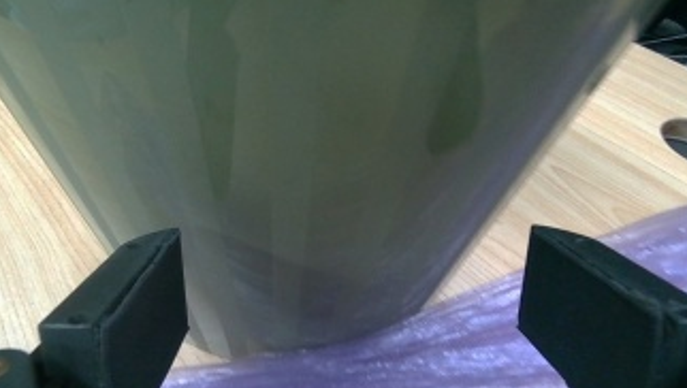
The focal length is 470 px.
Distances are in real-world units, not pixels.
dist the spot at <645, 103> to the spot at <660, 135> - 33 mm
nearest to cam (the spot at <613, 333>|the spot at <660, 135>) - the spot at <613, 333>
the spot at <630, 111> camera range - 324 mm
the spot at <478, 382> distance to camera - 185 mm
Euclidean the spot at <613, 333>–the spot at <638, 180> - 244 mm
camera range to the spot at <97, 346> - 60 mm
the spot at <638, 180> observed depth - 279 mm
